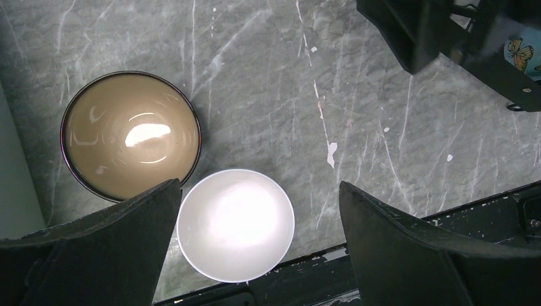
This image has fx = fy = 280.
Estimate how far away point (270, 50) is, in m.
0.34
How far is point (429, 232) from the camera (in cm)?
8.0
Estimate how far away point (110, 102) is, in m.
0.27
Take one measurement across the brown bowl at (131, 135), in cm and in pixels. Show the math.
Actual span ≈ 12.2 cm
Edges: (62, 152), (195, 114)
Span in pixels = √((195 - 62)² + (152 - 114)²) = 138 px
